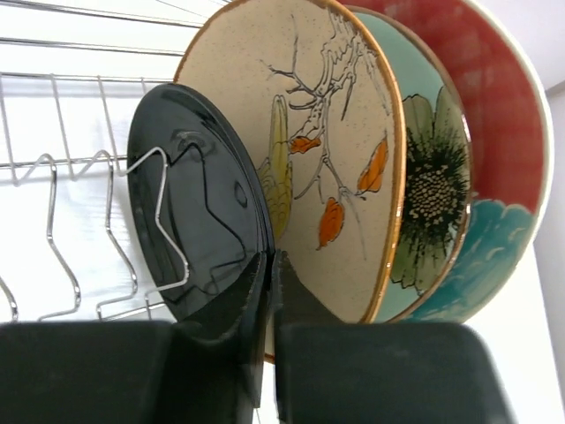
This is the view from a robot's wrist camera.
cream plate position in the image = (327,132)
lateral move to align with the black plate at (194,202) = left: 4.3 cm
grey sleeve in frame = no
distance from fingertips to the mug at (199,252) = not in frame
